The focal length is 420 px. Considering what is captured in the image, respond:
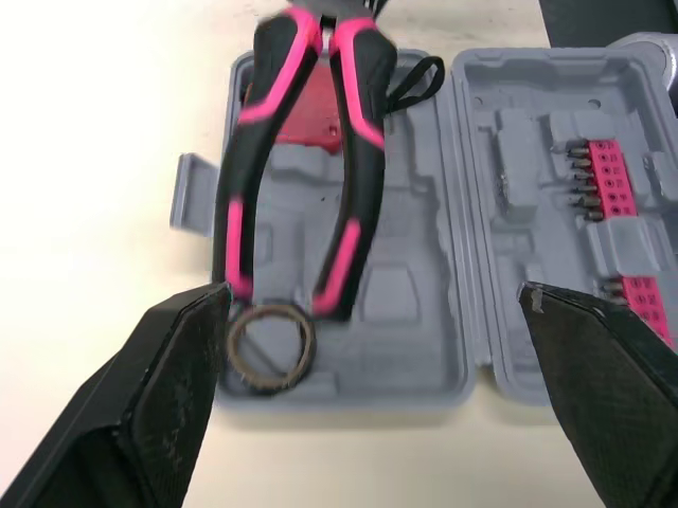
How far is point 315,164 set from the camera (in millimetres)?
219

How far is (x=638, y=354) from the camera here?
2.52 inches

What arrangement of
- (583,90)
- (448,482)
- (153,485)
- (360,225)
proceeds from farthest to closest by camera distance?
(583,90) > (448,482) > (360,225) > (153,485)

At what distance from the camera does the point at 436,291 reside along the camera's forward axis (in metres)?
0.208

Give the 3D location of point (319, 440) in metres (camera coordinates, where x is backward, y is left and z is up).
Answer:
(-0.191, 0.011, -0.085)

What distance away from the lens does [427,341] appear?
20.1cm

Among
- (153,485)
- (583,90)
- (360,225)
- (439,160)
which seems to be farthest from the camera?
(583,90)

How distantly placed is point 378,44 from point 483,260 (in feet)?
0.357

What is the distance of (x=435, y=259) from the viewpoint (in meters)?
0.213

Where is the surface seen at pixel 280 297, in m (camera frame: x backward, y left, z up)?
(-0.203, 0.030, -0.021)

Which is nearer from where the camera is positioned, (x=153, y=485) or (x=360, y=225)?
(x=153, y=485)

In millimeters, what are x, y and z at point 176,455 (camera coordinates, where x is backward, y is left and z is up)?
(-67, 27, -32)

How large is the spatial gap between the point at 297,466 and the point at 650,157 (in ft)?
0.787

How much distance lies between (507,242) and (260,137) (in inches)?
5.73

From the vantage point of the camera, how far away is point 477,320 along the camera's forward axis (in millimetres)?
189

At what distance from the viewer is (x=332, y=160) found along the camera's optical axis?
224 mm

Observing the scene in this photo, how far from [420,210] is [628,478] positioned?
0.170 metres

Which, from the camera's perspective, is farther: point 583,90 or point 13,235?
point 583,90

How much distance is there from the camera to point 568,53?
23.9cm

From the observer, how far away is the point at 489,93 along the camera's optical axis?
252mm

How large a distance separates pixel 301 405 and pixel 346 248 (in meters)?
0.086

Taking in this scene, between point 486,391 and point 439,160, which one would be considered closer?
point 486,391

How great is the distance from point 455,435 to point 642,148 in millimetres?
187
